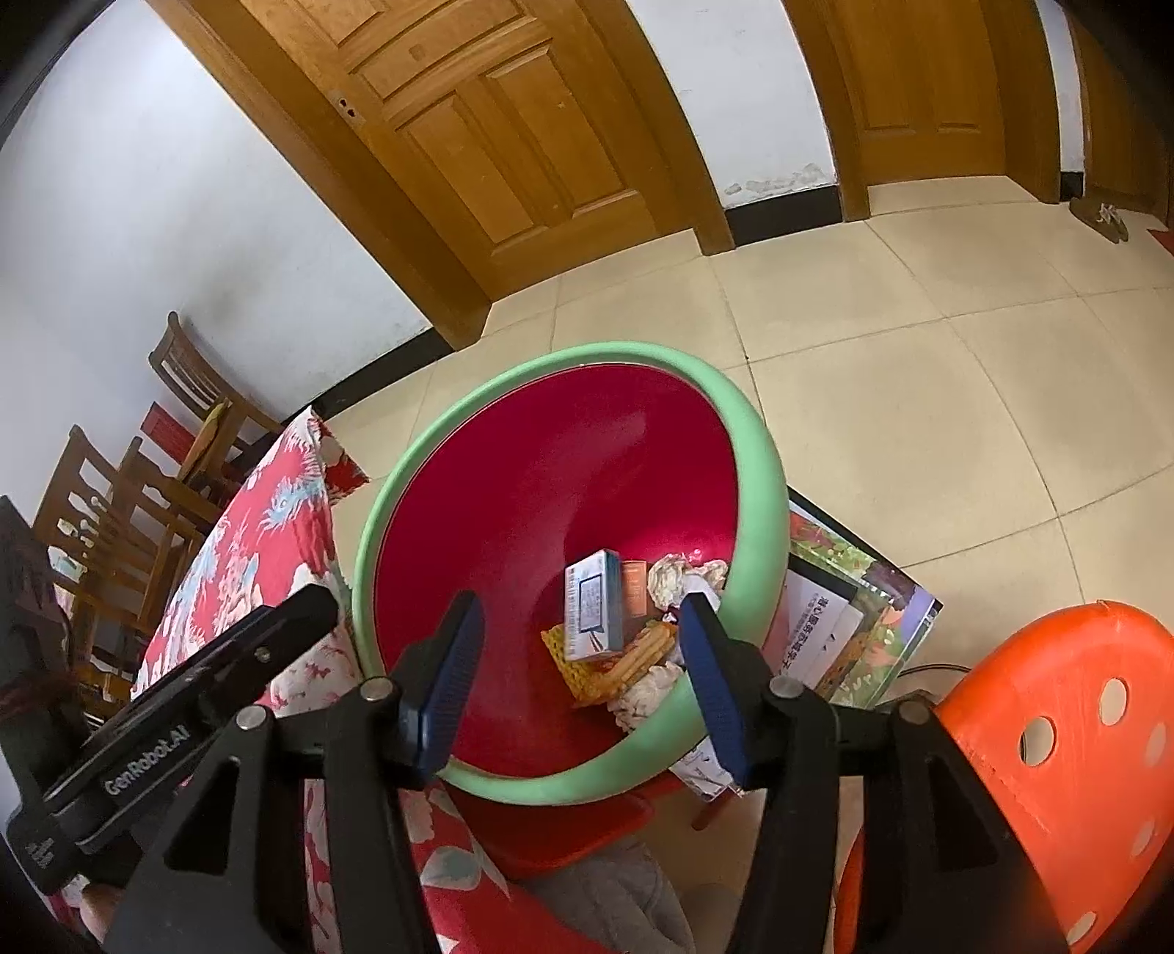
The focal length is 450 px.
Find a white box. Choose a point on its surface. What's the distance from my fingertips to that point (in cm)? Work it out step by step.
Where the fingertips would meet: pixel (587, 610), depth ≈ 12.9 cm
White box: pixel (594, 602), depth ≈ 37.2 cm
Ahead = object depth − fingertip depth = 37.2 − 12.9 = 24.3 cm
Right of the fingertips ≈ 0.8 cm
Down from the fingertips ≈ 6.2 cm
Distance = √(ahead² + right² + down²) = √(24.3² + 0.8² + 6.2²) = 25.1 cm
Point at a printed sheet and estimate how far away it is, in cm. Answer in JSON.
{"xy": [845, 610], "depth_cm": 33.2}
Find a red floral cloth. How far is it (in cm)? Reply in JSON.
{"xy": [249, 541], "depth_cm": 32.8}
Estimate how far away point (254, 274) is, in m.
1.154
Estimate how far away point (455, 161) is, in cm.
109.6
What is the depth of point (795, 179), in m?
0.914
